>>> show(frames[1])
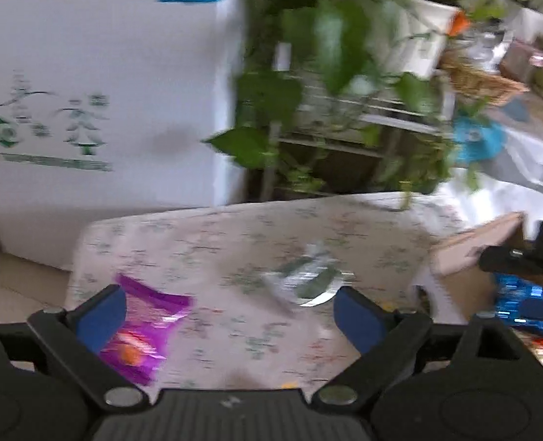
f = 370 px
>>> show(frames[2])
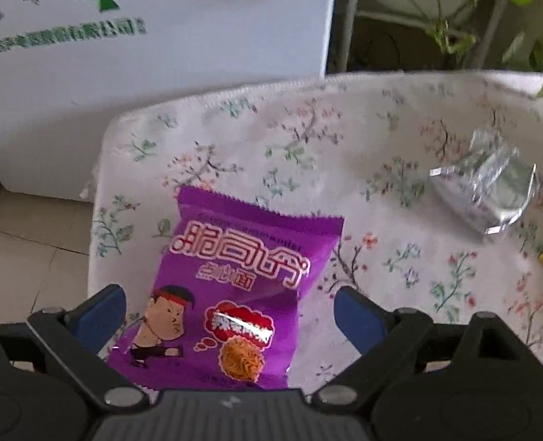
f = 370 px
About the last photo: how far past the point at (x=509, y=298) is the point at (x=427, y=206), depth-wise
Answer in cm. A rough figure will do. 4
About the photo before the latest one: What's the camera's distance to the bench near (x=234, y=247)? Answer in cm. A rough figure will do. 45
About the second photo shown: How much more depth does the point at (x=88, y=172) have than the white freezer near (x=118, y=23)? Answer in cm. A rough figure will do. 20
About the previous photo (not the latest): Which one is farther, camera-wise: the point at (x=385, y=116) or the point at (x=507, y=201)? point at (x=507, y=201)
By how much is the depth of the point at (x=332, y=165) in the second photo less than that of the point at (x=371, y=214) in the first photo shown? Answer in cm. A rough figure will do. 27
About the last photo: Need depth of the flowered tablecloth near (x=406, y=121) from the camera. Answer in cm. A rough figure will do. 28
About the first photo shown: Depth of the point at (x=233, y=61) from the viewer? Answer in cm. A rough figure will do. 41
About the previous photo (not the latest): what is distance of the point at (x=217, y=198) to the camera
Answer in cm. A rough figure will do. 49
